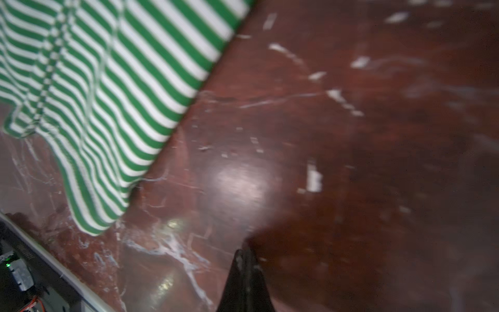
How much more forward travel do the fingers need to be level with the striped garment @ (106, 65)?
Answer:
Ignoring sideways offset, the striped garment @ (106, 65) is ahead of the fingertips along the gripper's axis by 43 millimeters.
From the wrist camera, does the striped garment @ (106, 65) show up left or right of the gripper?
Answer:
Relative to the end effector, the striped garment @ (106, 65) falls on the left.
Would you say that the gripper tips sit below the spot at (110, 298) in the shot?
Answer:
No.
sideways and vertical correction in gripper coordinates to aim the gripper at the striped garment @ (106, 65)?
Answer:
The in-plane displacement from the gripper axis to the striped garment @ (106, 65) amounts to 71 millimeters left and 86 millimeters up.
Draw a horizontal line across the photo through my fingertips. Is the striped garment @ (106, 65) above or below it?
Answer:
In the photo, the striped garment @ (106, 65) is above the fingertips.
